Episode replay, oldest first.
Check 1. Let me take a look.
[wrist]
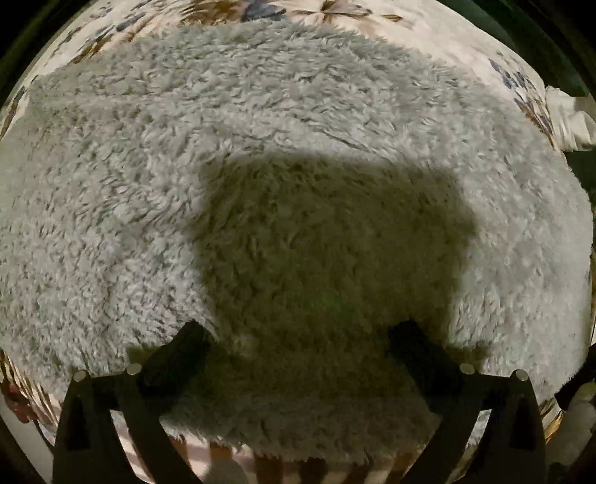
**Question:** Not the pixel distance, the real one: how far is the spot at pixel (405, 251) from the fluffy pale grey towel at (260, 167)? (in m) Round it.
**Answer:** roughly 0.09 m

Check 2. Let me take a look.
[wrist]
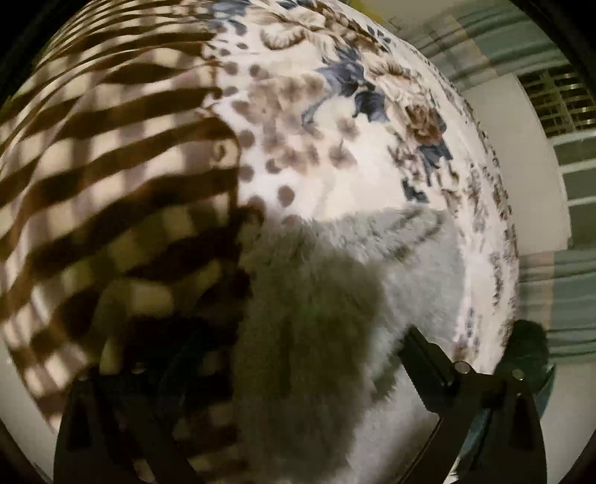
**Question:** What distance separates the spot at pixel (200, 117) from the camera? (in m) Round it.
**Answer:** roughly 0.10 m

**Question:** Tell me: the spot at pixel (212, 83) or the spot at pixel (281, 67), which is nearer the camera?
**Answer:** the spot at pixel (212, 83)

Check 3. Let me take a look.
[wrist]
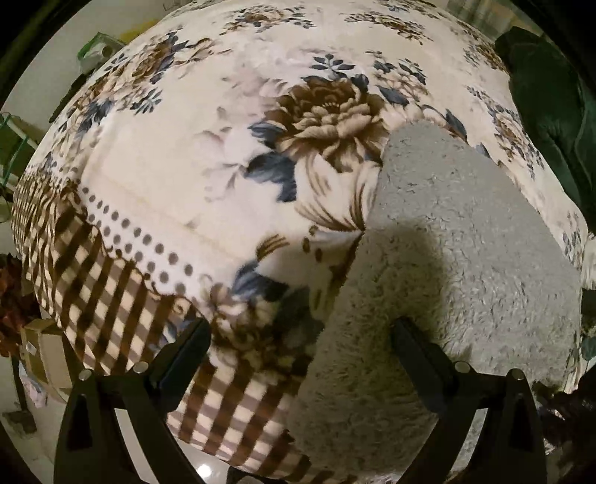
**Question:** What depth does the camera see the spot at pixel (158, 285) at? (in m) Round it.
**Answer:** roughly 0.16 m

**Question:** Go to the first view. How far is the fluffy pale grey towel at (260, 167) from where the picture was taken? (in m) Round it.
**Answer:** roughly 0.11 m

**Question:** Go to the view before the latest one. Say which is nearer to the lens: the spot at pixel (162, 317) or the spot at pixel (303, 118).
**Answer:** the spot at pixel (162, 317)

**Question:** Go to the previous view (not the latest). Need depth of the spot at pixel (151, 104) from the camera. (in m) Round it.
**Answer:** roughly 0.08 m

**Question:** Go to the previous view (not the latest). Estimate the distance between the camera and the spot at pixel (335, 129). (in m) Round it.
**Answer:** roughly 0.15 m

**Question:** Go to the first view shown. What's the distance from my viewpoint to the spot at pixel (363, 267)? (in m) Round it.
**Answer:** roughly 0.11 m

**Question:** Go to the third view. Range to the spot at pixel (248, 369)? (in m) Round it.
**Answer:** roughly 0.16 m

